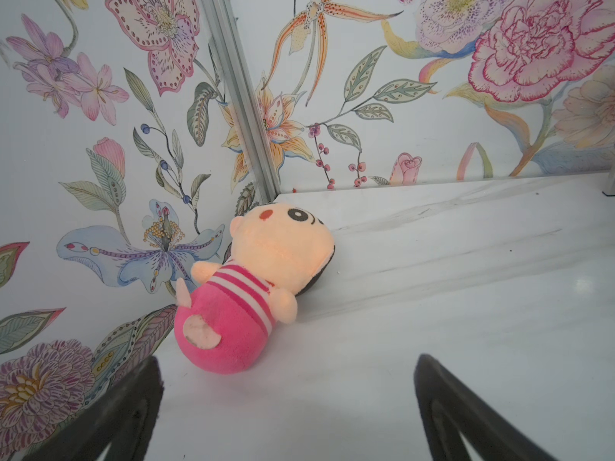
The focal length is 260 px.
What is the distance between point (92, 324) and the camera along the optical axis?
0.267 metres

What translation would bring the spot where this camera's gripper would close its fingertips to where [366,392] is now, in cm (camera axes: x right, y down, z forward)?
(5.2, 6.5, 10.7)

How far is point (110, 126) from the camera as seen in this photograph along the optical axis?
0.279 m

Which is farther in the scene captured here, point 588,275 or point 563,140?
point 563,140

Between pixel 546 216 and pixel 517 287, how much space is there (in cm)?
12.7

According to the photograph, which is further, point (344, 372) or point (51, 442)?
point (344, 372)

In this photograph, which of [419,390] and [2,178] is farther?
[2,178]

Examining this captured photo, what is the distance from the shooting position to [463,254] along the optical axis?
0.968 feet

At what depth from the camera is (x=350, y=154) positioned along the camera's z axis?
0.504 metres

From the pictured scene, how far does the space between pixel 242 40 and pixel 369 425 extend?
0.539 metres

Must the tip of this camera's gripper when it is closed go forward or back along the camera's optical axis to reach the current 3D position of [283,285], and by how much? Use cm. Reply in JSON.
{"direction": "forward", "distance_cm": 14.4}

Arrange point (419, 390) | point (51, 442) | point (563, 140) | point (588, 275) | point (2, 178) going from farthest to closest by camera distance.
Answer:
point (563, 140), point (588, 275), point (2, 178), point (419, 390), point (51, 442)

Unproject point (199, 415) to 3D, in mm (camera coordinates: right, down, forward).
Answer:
(-90, 141, 210)

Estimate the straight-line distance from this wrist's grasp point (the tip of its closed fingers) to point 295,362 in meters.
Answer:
0.147

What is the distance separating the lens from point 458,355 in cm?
21.2

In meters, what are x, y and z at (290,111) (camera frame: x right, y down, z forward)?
(-0.035, -0.215, 0.493)

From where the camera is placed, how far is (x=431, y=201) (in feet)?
1.301

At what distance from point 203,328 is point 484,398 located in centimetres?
20.3

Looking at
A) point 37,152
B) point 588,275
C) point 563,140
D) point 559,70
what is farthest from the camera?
point 563,140

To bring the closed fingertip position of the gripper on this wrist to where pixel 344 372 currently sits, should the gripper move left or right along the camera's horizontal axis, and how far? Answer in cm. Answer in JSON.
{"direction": "right", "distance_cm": 3.7}

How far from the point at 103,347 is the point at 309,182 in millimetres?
427

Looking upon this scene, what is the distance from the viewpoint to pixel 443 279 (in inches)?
10.68

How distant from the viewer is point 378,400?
7.73 inches

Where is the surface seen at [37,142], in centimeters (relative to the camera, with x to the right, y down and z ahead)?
(-25.2, -7.7, 22.0)

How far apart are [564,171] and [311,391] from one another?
48.2 centimetres

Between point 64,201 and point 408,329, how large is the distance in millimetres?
348

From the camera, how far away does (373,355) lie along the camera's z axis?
0.730 ft
